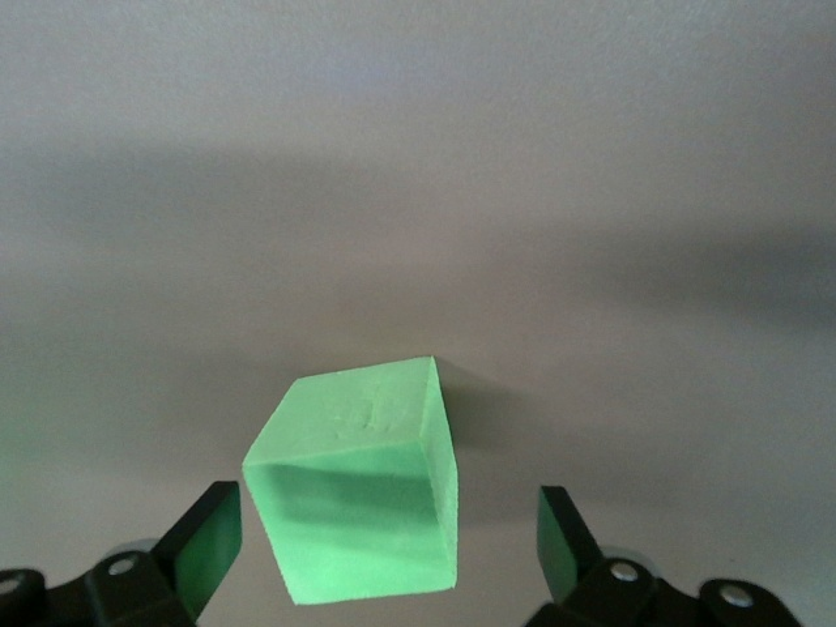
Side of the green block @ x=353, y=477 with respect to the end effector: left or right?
left
